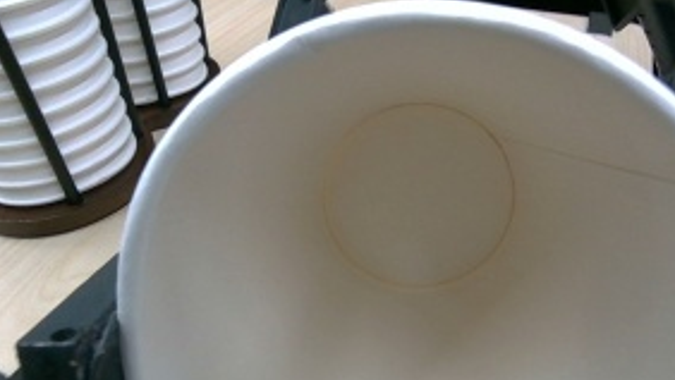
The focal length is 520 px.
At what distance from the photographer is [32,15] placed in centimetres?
22.9

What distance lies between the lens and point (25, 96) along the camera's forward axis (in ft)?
0.765

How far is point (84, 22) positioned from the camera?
0.256 meters

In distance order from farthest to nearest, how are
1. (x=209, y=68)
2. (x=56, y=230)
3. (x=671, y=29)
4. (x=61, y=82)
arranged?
1. (x=209, y=68)
2. (x=56, y=230)
3. (x=61, y=82)
4. (x=671, y=29)

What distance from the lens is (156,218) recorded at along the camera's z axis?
63 mm

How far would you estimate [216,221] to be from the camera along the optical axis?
74 mm

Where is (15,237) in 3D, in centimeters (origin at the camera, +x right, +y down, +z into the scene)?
(-16.8, 2.5, 27.3)

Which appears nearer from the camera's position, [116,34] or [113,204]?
[113,204]

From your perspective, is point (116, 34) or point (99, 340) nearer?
point (99, 340)

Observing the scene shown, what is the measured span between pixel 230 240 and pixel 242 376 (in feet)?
0.073

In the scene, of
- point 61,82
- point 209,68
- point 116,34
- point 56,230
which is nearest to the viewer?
point 61,82

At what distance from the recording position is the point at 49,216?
0.267m

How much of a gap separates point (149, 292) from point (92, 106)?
228mm

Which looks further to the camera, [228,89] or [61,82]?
[61,82]

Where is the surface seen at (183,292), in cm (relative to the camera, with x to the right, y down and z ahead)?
(-2.2, 1.5, 7.3)

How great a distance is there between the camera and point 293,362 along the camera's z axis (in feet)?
0.294

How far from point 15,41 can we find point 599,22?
1.392ft

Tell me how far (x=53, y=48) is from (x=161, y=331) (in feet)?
0.709

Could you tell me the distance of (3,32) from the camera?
0.219 meters

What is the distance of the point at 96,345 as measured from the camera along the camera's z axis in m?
0.063

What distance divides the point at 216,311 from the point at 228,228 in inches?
0.52

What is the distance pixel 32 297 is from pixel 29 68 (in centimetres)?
10.4

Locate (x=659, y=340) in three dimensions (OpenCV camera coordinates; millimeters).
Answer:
(42, 20, 65)
